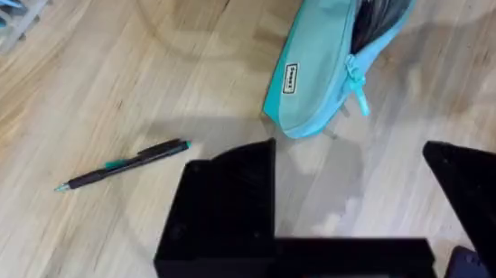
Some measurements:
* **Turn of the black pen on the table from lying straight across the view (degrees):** 20
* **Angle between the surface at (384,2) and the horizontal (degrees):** 68
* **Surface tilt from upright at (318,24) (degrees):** 46
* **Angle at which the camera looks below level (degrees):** 86
